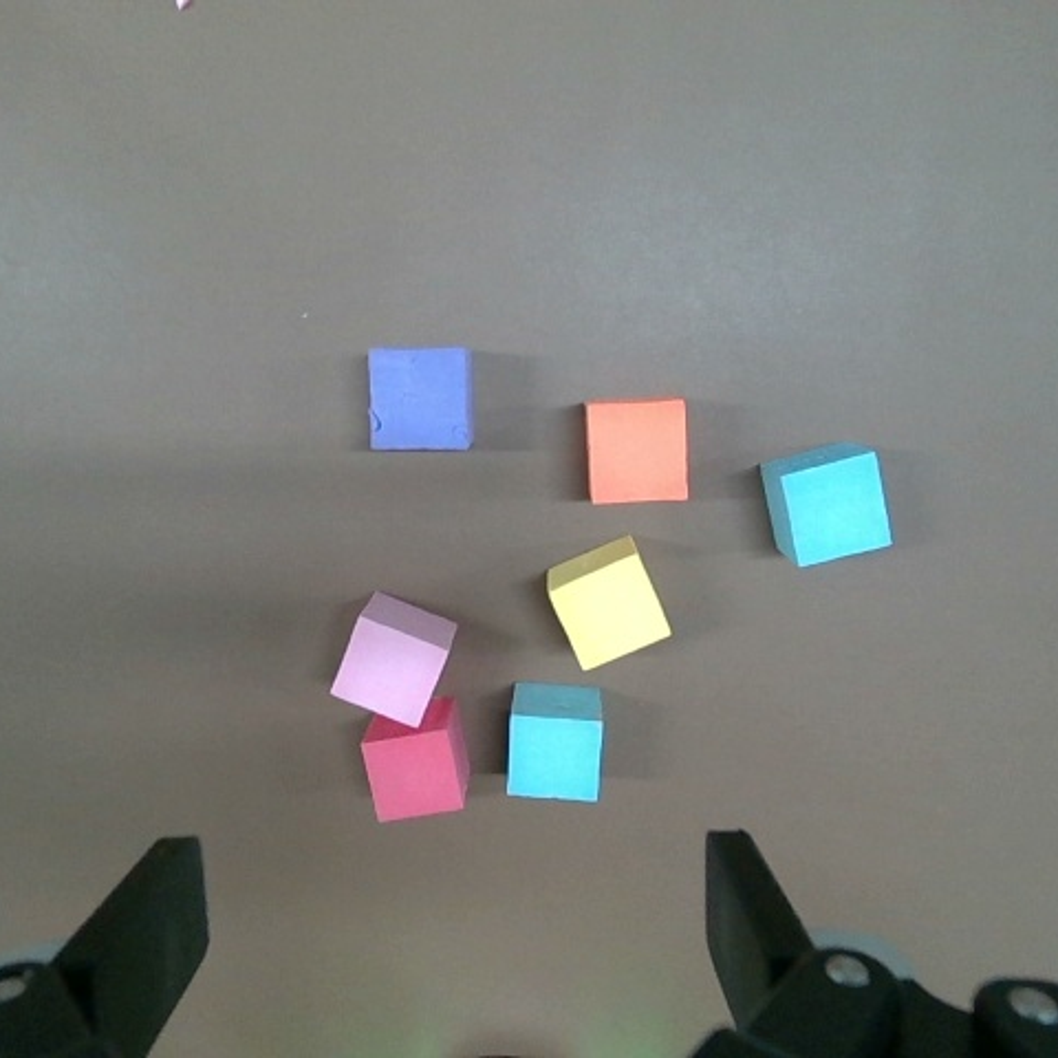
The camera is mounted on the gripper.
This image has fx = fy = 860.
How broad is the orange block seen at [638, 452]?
5.8 cm
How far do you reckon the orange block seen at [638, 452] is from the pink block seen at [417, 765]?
25.4 cm
